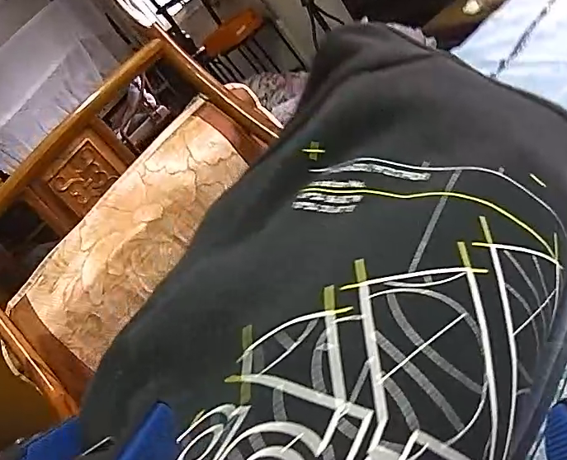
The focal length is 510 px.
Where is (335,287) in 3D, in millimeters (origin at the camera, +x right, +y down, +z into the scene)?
(14, 16, 140)

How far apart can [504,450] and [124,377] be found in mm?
146

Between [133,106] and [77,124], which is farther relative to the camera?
[133,106]

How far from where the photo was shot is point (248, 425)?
0.405 feet

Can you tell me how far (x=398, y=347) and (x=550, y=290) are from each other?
0.060m

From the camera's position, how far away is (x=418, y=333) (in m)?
0.126

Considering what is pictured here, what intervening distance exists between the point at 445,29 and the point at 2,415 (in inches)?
85.74

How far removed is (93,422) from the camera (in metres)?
0.201

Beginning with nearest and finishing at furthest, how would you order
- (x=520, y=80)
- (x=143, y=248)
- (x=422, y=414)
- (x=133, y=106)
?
(x=422, y=414) < (x=520, y=80) < (x=143, y=248) < (x=133, y=106)

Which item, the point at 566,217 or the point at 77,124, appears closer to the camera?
the point at 566,217

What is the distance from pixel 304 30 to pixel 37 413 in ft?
7.044

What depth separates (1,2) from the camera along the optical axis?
13.100 ft

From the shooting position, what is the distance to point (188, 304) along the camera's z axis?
0.603ft

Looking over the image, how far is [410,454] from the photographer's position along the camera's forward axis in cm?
11.0

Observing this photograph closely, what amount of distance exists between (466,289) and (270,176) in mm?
98

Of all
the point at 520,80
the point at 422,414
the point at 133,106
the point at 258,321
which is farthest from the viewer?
the point at 133,106

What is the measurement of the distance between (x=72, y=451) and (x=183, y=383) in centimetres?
10.0

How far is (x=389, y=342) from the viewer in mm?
126

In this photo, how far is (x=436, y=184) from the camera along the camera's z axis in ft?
0.508

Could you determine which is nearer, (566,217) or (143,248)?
(566,217)

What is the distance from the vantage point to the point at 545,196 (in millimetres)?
157

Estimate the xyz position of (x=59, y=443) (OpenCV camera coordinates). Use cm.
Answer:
(-10.9, 9.6, 20.6)

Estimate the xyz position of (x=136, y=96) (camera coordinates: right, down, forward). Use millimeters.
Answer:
(-1304, -1171, 4199)
